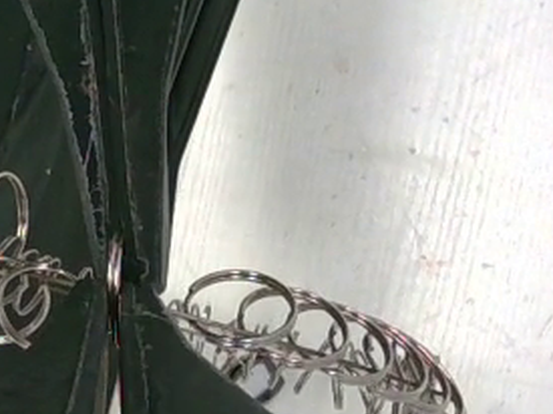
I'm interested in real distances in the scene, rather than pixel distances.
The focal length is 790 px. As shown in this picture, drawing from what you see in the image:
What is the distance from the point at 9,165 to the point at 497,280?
237 mm

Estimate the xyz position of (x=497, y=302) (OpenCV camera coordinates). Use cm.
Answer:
(9.4, 4.2, 36.7)

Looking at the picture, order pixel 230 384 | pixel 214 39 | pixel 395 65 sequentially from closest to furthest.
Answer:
pixel 230 384
pixel 214 39
pixel 395 65

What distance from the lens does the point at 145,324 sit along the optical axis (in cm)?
11.9

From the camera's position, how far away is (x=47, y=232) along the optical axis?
1.251ft

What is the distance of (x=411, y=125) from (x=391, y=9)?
58 millimetres

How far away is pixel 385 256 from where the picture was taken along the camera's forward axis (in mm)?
373

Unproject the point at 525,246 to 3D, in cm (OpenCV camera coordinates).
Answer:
(10.7, 1.7, 37.1)

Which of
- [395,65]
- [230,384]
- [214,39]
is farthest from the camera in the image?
[395,65]

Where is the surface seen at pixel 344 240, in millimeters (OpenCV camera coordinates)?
(30, 15, 375)

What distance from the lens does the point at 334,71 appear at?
38.7cm

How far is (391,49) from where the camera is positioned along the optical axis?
15.27 inches

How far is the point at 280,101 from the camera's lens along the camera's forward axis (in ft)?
1.269

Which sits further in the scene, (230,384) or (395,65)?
(395,65)

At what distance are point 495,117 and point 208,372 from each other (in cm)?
30.7

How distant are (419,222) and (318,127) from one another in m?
0.063

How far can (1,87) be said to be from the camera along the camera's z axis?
0.394 meters

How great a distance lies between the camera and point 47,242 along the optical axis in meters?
0.381

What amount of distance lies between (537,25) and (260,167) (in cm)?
14.1

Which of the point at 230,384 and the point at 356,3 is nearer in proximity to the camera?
the point at 230,384

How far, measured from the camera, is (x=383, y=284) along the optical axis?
0.371 meters

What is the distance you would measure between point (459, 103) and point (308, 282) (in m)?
0.107
